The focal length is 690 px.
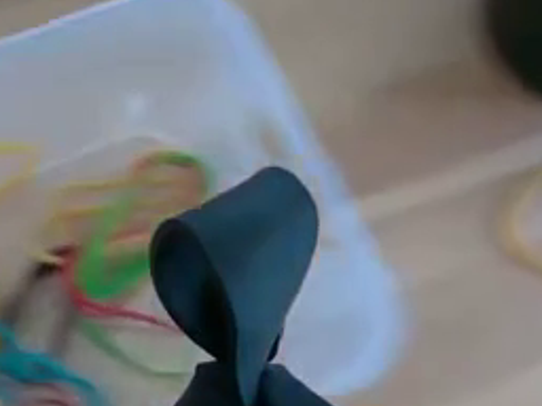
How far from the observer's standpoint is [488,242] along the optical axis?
324 millimetres

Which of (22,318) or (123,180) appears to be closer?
(22,318)

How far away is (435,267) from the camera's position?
31.2 centimetres

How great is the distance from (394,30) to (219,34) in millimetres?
138

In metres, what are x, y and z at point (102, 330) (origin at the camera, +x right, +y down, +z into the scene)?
(-0.066, 0.050, 0.260)

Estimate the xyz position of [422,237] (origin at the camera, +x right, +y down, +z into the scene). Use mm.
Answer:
(65, 16, 315)

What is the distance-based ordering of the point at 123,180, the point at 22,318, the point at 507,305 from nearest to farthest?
the point at 22,318
the point at 123,180
the point at 507,305

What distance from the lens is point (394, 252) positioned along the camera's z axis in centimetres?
30.9

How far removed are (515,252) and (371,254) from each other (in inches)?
2.68

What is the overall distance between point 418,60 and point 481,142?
49mm

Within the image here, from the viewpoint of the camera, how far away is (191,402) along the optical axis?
0.086 m

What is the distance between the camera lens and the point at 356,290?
11.72 inches

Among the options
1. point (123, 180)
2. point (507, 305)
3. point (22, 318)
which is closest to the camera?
point (22, 318)

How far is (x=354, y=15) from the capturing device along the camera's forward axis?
1.133ft

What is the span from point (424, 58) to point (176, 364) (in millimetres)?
189

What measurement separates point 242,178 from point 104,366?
100mm

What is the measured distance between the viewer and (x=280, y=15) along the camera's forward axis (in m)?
0.334

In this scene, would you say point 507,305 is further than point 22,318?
Yes

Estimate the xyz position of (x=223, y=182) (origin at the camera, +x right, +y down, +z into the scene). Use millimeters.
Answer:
(-21, -8, 296)

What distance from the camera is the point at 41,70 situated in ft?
0.953

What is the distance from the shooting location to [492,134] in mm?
344

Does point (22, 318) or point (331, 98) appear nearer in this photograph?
point (22, 318)

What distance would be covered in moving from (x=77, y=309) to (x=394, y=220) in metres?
0.144
